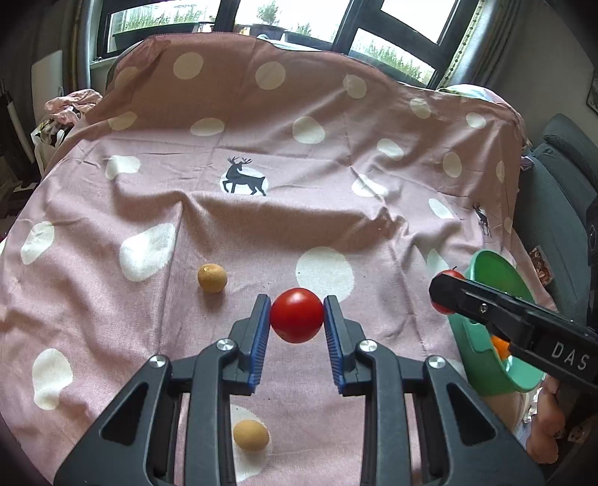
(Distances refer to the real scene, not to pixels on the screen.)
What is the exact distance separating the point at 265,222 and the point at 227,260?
0.057 m

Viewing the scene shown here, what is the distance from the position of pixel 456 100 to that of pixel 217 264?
755 mm

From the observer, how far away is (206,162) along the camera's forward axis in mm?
310

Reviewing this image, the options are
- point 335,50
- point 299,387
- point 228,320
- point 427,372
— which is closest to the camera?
point 427,372

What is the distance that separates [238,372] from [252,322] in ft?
0.088

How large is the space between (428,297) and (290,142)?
333 millimetres

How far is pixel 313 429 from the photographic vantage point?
0.141 meters

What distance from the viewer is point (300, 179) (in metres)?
0.336

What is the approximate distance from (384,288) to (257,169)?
0.241 metres

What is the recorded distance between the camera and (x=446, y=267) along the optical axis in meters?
0.305

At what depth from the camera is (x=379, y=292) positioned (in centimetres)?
24.1

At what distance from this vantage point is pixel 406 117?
476 millimetres

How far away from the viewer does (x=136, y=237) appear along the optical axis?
190mm

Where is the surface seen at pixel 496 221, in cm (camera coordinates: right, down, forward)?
(55.6, -6.5, 46.9)

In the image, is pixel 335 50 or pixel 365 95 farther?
pixel 335 50

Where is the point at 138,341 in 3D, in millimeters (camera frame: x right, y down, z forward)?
(-119, 71, 127)

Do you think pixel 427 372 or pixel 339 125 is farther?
pixel 339 125

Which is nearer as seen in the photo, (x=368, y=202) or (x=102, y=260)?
(x=102, y=260)

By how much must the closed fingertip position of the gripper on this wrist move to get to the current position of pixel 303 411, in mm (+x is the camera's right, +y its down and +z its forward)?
(3, 100, 19)

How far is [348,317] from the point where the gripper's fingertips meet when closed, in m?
0.108

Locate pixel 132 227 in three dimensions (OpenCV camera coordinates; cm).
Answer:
(-18.2, -1.9, 20.1)

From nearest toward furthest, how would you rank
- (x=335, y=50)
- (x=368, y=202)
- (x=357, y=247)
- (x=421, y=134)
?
(x=357, y=247) → (x=368, y=202) → (x=421, y=134) → (x=335, y=50)

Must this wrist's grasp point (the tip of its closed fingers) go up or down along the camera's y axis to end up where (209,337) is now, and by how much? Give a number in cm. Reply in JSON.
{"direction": "down", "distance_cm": 4.3}

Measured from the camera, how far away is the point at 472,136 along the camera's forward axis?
1.490 feet

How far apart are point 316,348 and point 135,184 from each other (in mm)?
290

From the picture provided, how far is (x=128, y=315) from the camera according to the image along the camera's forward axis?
0.142m

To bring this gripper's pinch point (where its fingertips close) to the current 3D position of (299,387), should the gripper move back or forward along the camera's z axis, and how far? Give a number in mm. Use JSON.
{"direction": "forward", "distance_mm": 33}
